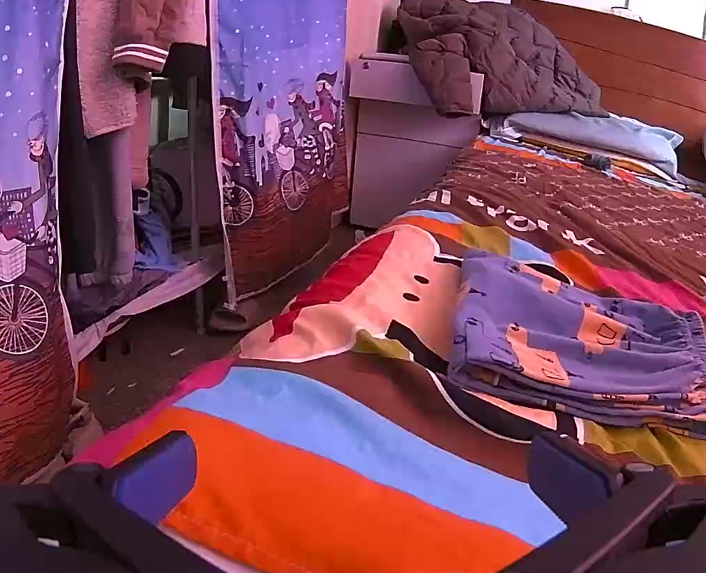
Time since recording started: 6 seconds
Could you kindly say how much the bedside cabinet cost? I'm sorry, but I can't tell what the cabinet cost from a photo.
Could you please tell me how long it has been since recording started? 6 seconds
Camera distance of the bedside cabinet at x=405, y=140 (centimeters)? 165.1 centimetres.
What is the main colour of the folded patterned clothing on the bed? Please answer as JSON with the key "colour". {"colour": "purple"}
Guess how far the surface at x=75, y=336 is from the lens. Answer in centimeters. 80.1 centimetres.
Which object has the greater depth, the blue patterned pants at x=580, y=350 or the striped bedspread at x=356, y=476? The blue patterned pants.
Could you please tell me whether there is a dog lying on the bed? No, there is no dog on the bed.
